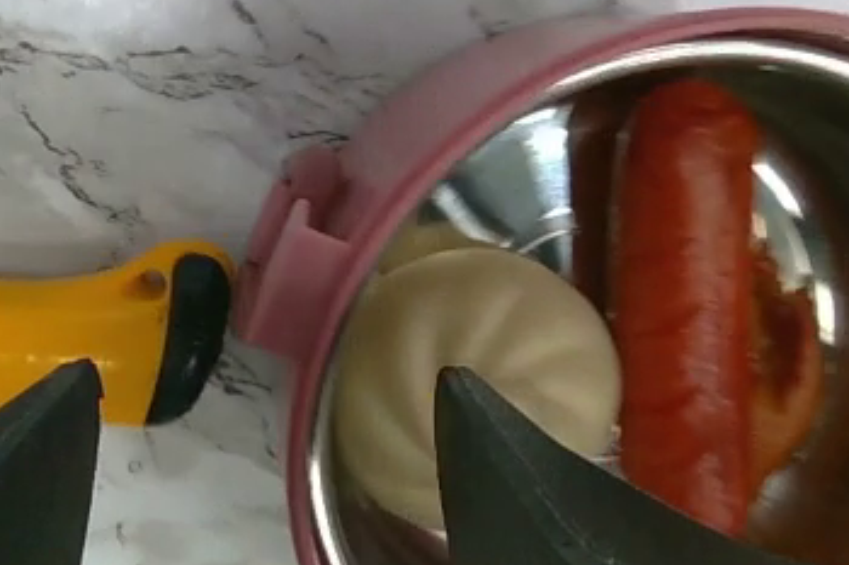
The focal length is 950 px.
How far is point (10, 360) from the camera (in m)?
0.188
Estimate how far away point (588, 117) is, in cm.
20.0
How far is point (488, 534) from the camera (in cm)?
10.4
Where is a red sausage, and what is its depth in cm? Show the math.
Pixel: (685, 185)
Edges: (616, 304), (747, 307)
Size in the image = sqrt((747 - 616)**2 + (307 - 304)**2) = 131 px
Real size ~ 2.5 cm
Depth = focal length * real size / size in the image = 950 * 2.5 / 131 = 18.1 cm
